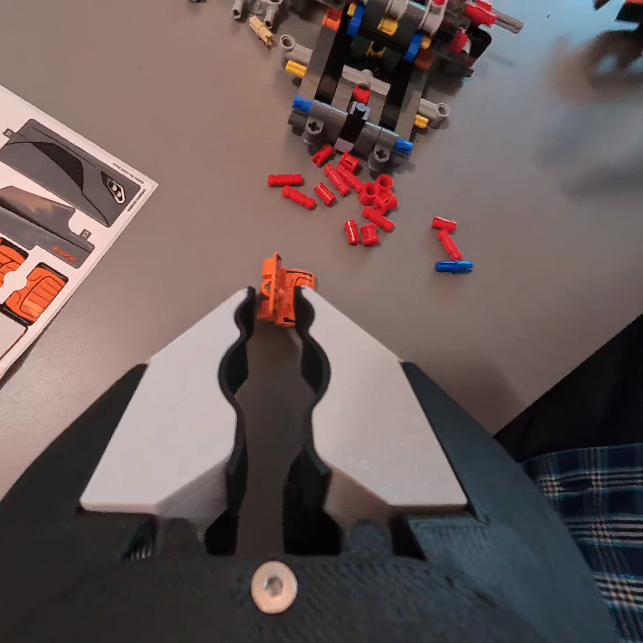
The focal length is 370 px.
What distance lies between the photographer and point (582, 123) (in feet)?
0.724

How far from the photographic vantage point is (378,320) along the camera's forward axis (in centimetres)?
17.0

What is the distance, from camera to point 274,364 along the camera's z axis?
15.4 cm

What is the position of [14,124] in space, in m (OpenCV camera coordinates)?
(-0.133, -0.085, 0.146)

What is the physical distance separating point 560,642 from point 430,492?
0.023 m

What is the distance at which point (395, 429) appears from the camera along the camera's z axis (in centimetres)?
7.8

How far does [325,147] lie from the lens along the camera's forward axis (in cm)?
17.4

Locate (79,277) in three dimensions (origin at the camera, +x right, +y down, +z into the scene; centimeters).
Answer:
(-10.0, -1.8, 14.1)

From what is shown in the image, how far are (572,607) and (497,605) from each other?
1.0cm

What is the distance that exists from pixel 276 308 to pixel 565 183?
168 millimetres

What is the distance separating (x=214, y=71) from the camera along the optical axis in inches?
6.88

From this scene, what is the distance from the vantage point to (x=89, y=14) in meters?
0.165

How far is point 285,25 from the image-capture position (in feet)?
0.621

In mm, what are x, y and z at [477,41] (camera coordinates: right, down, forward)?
(73, -135, 194)

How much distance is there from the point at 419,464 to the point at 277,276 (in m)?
0.093

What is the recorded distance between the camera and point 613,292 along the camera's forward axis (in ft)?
0.664
